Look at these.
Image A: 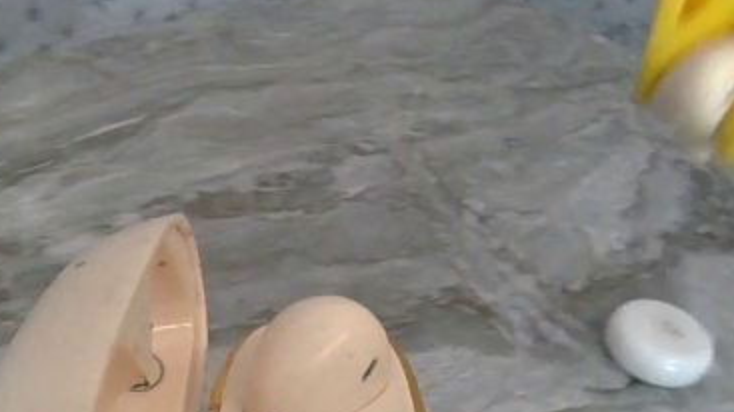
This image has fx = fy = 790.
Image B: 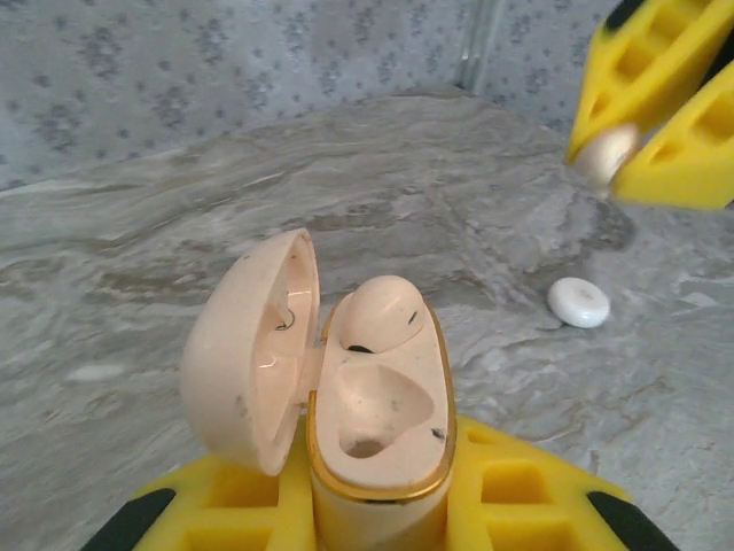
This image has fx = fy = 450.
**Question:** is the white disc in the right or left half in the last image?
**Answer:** right

